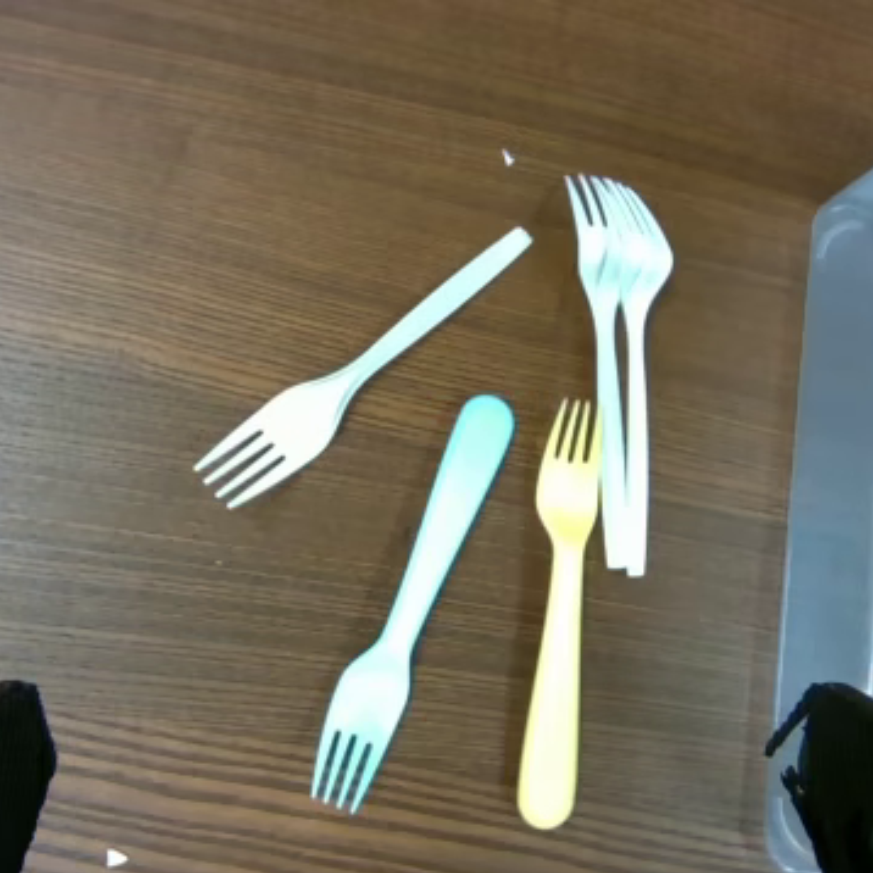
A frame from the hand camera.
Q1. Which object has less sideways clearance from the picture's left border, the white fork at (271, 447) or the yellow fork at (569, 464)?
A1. the white fork

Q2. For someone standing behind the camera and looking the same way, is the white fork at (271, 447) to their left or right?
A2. left

